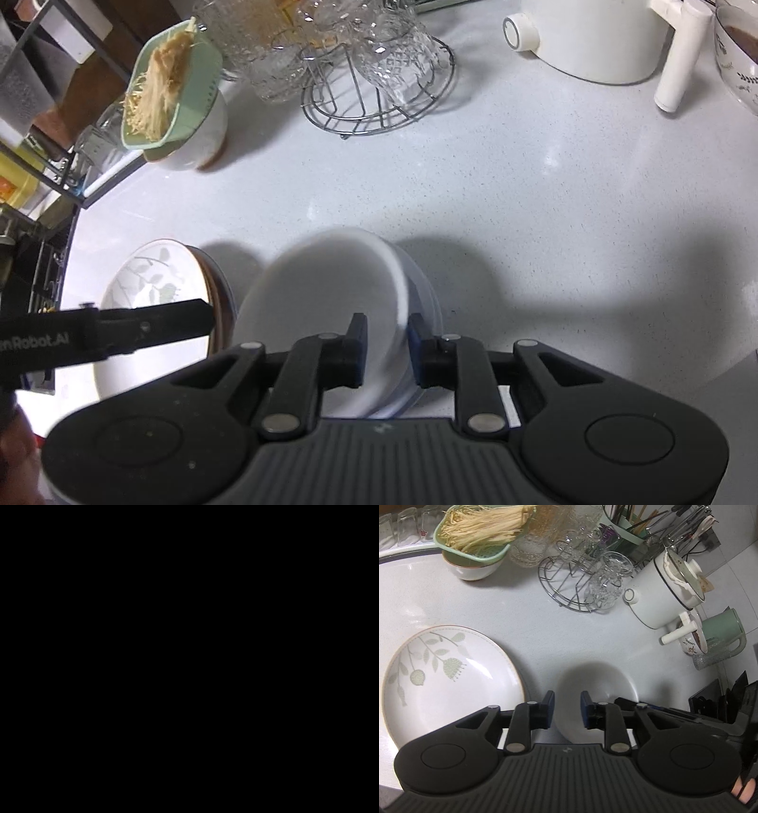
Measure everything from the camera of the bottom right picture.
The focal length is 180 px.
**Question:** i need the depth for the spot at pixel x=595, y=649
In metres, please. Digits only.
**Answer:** 0.337

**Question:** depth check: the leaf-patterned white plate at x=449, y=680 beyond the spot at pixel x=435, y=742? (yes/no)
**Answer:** yes

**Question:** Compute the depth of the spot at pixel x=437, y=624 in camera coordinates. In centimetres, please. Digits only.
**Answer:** 21.7

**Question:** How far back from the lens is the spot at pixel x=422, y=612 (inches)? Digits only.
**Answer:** 8.2

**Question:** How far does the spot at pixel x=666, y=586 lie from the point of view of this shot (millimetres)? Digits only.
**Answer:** 337

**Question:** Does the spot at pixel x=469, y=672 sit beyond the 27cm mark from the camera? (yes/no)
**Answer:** no

